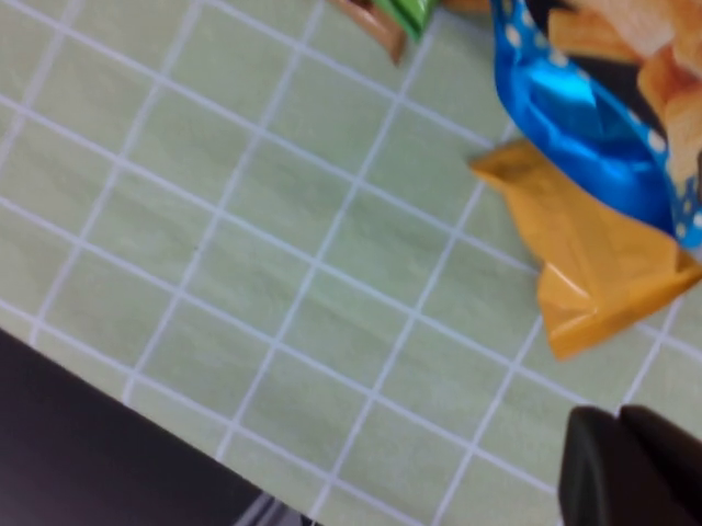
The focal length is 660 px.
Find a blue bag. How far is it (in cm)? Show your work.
Location: (580, 115)
Endpoints: (495, 39), (676, 222)
Size in pixels = sqrt((676 - 495)**2 + (222 - 39)**2) = 257 px
Physical size ~ 9.1 cm
Distance = focal length * physical size / size in pixels = 660 * 9.1 / 257 = 23.4 cm
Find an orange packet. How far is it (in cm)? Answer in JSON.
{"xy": [592, 263], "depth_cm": 26.5}
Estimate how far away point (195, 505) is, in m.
0.300
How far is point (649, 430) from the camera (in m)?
0.104
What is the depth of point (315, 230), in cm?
29.5
